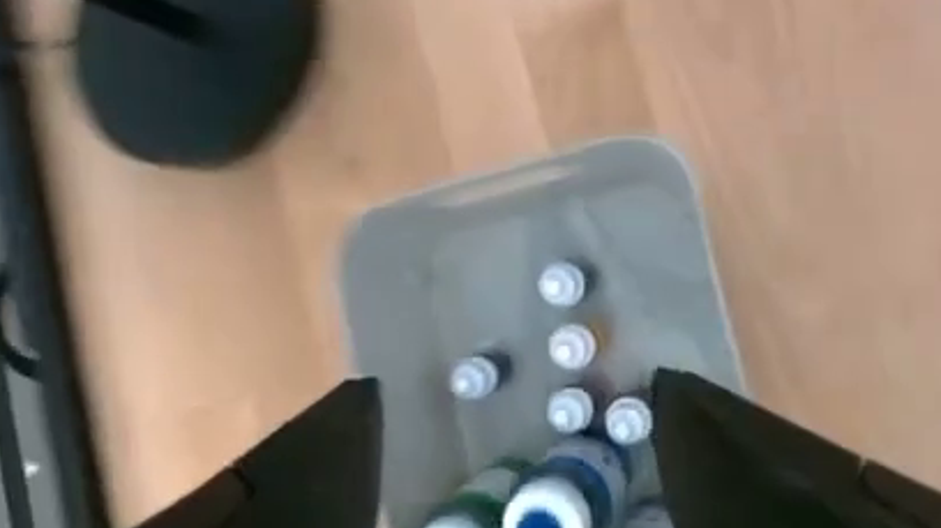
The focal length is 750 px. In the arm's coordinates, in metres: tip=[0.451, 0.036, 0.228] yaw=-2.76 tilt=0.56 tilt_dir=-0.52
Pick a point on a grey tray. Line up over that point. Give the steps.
Grey tray: pixel (390, 266)
Spot straight below the gripper: (657, 346)
Error right in the picture ≈ -0.102 m
Error up in the picture ≈ 0.033 m
Picture right, in the arm's axes = (cos(yaw), sin(yaw)) = (cos(-2.76), sin(-2.76)) = (-0.928, -0.372)
Picture up, in the arm's axes = (-sin(yaw), cos(yaw)) = (0.372, -0.928)
Move = error right × picture right + error up × picture up = -0.102 × (-0.928, -0.372) + 0.033 × (0.372, -0.928) = (0.107, 0.007) m
Goal = tip + move = (0.451, 0.036) + (0.107, 0.007) = (0.558, 0.043) m
Distance to move = √(0.107² + 0.007²) = 0.107 m
Lined up before moving (within 0.02 m)? 0.107 ≥ 0.02, so no
